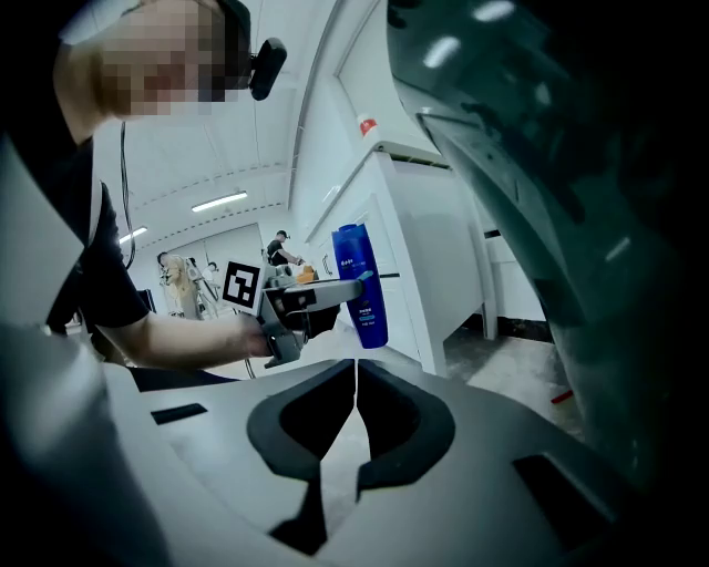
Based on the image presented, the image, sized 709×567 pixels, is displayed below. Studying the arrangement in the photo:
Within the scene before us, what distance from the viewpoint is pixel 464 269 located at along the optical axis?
1.777 feet

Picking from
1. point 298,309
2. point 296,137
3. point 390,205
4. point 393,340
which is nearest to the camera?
point 298,309

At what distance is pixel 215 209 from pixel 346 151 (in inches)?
166.57

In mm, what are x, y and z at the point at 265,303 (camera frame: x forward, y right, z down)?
(186, -111, 30)

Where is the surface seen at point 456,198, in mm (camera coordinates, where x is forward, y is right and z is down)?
(550, 384, -309)

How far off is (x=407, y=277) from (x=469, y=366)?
1.571 feet

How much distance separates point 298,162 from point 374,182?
10.440ft

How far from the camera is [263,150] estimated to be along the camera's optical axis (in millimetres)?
2328

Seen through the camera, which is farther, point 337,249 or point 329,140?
point 329,140

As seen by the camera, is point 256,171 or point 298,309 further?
point 256,171

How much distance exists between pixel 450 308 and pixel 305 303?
0.464 meters

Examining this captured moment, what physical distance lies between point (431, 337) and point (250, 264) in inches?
16.95

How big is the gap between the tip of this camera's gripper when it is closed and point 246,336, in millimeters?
180

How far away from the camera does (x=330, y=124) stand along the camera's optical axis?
131.8 cm

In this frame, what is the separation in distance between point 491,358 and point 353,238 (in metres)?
0.708

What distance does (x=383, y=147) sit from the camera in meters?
0.351

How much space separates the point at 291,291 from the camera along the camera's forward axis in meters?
0.201

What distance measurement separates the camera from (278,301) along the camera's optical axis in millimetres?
200

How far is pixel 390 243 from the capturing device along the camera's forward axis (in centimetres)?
41.6

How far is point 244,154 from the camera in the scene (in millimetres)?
2223

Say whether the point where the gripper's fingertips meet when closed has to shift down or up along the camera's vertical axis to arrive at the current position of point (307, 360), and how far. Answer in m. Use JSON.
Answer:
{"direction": "down", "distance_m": 0.470}

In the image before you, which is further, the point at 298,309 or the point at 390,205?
the point at 390,205

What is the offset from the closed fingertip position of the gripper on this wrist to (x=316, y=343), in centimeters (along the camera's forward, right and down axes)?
(110.7, -30.5, 44.3)

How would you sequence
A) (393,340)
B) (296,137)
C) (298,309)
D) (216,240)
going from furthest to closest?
1. (216,240)
2. (296,137)
3. (393,340)
4. (298,309)

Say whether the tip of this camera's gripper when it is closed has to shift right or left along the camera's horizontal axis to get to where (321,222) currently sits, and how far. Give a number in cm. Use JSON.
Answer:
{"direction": "left", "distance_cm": 17.1}

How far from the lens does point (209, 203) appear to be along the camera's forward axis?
8.393 ft

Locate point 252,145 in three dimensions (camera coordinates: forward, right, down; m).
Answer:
(2.106, -1.782, -2.273)
